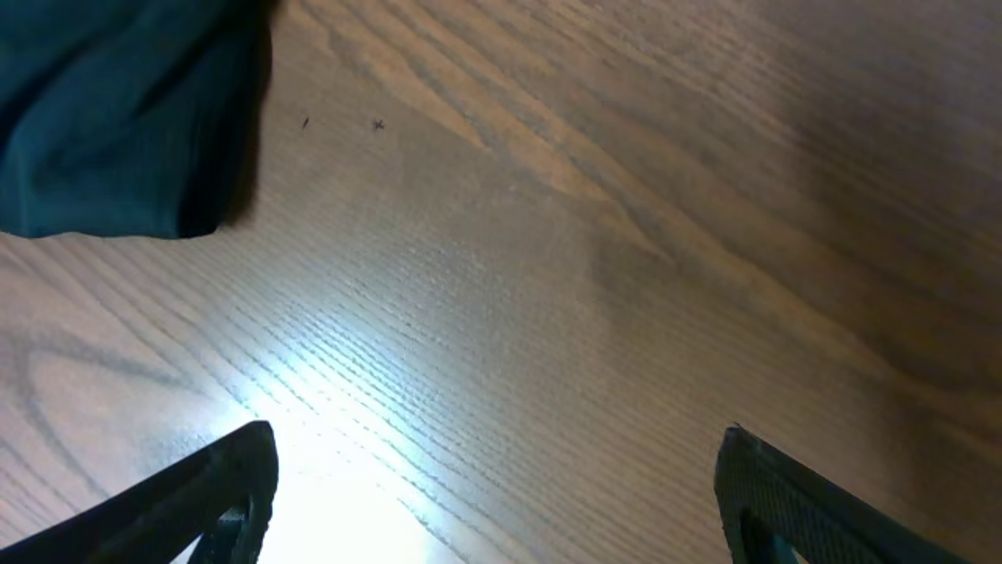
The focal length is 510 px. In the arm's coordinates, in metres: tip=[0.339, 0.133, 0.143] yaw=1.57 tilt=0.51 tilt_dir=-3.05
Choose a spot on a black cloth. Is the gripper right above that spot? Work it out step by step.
Black cloth: at (130, 72)
Where the gripper would land: (514, 375)
Error right in the image: about -0.196 m
Error up in the image: about 0.151 m
Image right, in the arm's axes = (cos(yaw), sin(yaw)) = (cos(1.57), sin(1.57)) = (0.001, 1.000)
Image up, in the arm's axes = (-sin(yaw), cos(yaw)) = (-1.000, 0.001)
Move = error right * image right + error up * image up = -0.196 * (0.001, 1.000) + 0.151 * (-1.000, 0.001) = (-0.151, -0.196) m
New position = tip + move = (0.339, 0.133) + (-0.151, -0.196) = (0.188, -0.063) m
Length of the move = sqrt((-0.151)^2 + (-0.196)^2) = 0.247 m
Lined up (within 0.02 m)? 0.247 >= 0.02, so no
